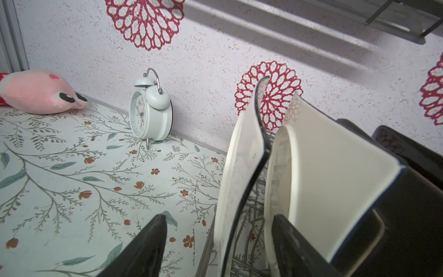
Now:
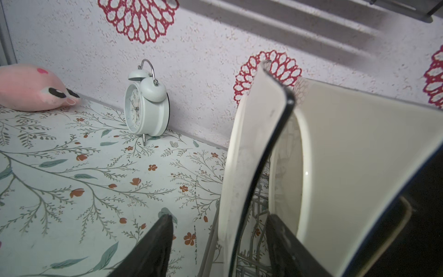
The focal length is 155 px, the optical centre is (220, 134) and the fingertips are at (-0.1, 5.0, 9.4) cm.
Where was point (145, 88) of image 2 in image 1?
[150, 97]
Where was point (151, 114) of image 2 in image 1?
[155, 120]
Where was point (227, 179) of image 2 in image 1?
[223, 186]
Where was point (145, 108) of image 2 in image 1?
[149, 115]
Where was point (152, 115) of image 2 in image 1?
[156, 121]
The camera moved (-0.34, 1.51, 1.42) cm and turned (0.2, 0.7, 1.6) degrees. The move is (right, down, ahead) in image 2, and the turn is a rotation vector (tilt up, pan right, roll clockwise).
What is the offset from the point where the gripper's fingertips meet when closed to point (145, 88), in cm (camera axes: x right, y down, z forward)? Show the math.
Match in image 1: (150, 97)
Lens distortion: small, but non-square pixels can throw off triangulation
Estimated depth ≈ 28.5 cm
Right of the camera ≈ -13.7 cm
Down from the camera ≈ -7.9 cm
Offset = (right, down, depth) - fingertips = (-13.7, -7.9, 28.5) - (-0.1, 5.0, 9.4) = (-13.6, -12.9, 19.1) cm
Is that point where the fingertips would close? no
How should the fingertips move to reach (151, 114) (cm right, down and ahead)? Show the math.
Match in image 1: (155, 120)
Lens distortion: small
Corrected for the turn = (155, 120) rotated by (-0.2, -0.7, -1.6) degrees = (152, 122)
Disparity in y = 122 - 114 = 8 px, too small to triangulate
Estimated depth ≈ 30.7 cm
Right of the camera ≈ -13.6 cm
Down from the camera ≈ -3.7 cm
Offset = (right, down, depth) - fingertips = (-13.6, -3.7, 30.7) - (-0.1, 5.0, 9.4) = (-13.5, -8.7, 21.3) cm
Is that point where the fingertips would close? no
